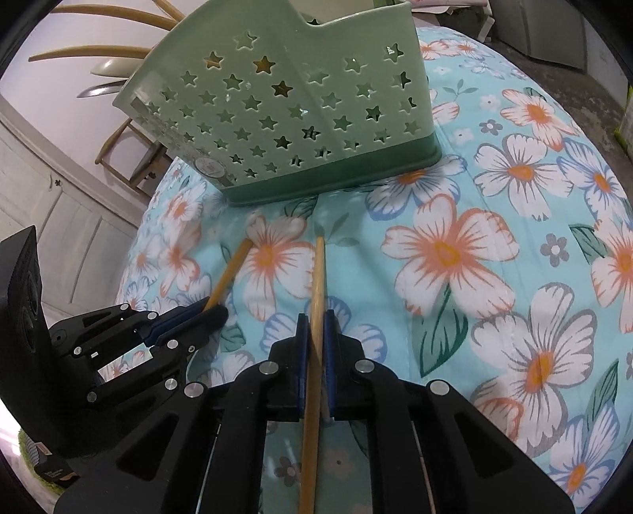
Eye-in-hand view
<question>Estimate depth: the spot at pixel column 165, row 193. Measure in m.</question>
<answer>about 0.313 metres</answer>
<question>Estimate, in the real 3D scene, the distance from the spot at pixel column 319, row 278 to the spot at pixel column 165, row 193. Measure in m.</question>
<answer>about 0.315 metres</answer>
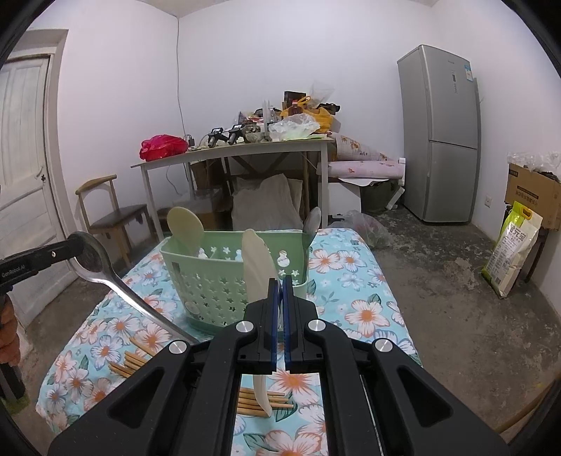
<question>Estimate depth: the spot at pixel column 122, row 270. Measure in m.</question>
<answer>about 1.307 metres</answer>
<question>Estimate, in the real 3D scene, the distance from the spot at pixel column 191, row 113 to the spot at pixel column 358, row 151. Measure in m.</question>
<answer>about 1.917 metres</answer>
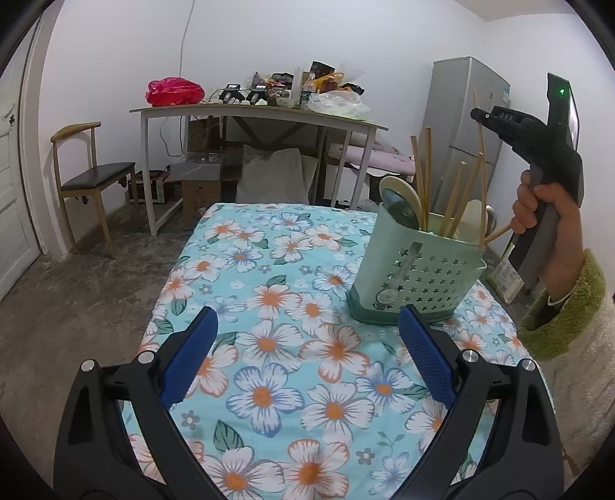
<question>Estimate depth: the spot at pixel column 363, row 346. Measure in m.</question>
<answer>about 0.245 metres</answer>
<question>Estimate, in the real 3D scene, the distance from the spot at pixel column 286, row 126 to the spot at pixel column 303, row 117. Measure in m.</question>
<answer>about 0.981 metres</answer>
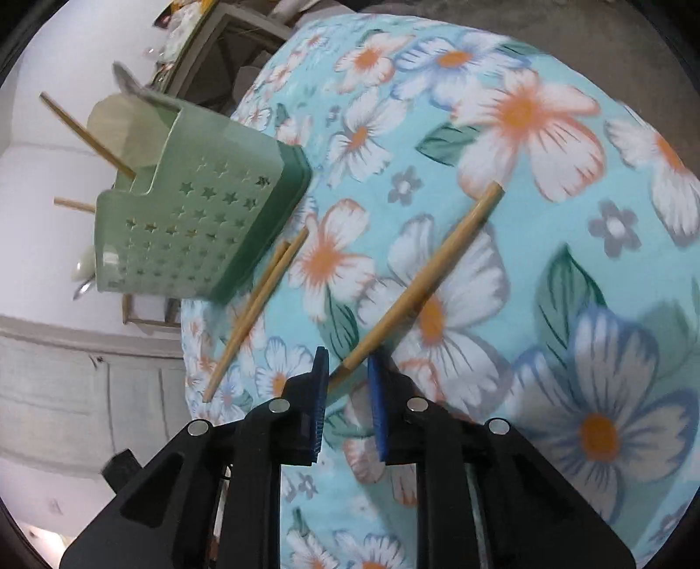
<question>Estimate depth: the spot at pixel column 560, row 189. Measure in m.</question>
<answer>about 0.061 metres</answer>
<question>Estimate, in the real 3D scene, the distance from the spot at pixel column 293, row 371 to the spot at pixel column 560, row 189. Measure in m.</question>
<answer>about 0.159 metres</answer>
